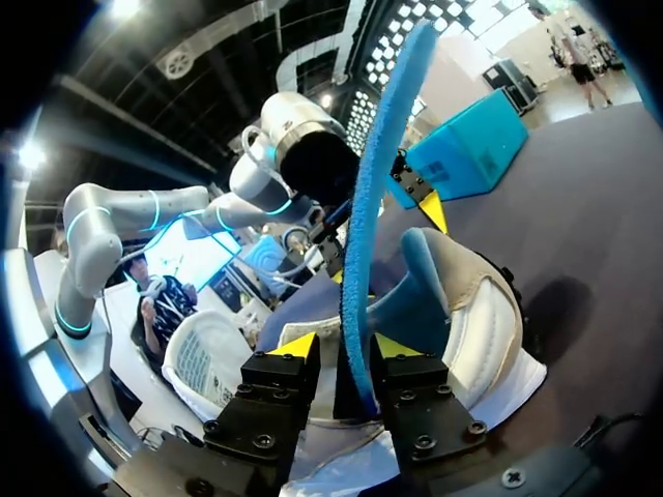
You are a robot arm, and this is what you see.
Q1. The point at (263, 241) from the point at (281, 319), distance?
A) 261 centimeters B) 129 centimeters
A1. A)

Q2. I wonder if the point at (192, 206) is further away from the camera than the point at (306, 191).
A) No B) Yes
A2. B)

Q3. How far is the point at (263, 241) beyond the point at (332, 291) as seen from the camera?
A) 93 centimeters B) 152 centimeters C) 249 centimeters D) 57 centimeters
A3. C)

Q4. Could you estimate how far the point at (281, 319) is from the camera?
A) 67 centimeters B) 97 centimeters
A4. A)

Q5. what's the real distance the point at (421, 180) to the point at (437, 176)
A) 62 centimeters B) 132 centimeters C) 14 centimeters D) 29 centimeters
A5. D)

